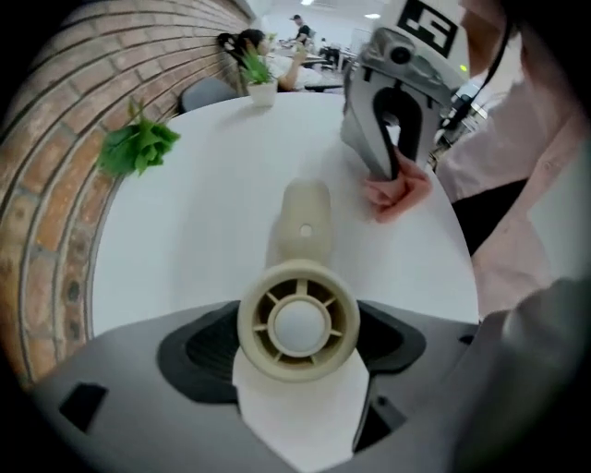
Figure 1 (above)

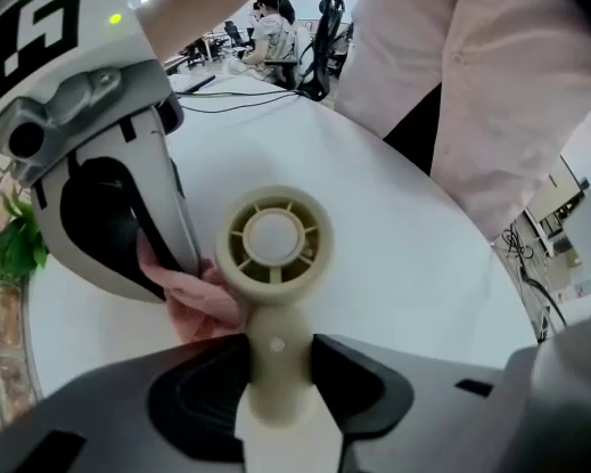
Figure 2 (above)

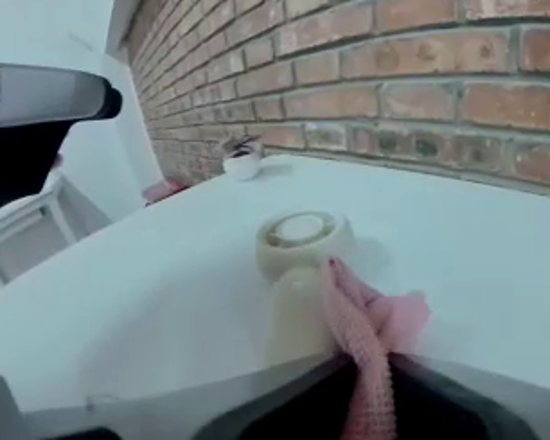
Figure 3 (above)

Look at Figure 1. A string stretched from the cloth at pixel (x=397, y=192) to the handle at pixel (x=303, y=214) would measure three inches.
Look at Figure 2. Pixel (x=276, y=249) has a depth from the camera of four inches.
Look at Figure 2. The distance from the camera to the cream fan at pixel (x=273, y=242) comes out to four inches.
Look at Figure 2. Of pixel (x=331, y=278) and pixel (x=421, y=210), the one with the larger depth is pixel (x=421, y=210).
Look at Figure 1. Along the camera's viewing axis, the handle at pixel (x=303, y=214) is four inches out.
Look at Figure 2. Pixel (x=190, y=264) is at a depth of three inches.
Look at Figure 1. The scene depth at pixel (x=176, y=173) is six inches.
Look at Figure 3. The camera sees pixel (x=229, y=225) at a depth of thirteen inches.
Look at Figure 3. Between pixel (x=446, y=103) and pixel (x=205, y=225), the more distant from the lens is pixel (x=205, y=225).
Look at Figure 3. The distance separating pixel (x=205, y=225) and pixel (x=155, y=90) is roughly fifty-one inches.
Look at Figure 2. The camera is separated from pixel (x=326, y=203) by six inches.
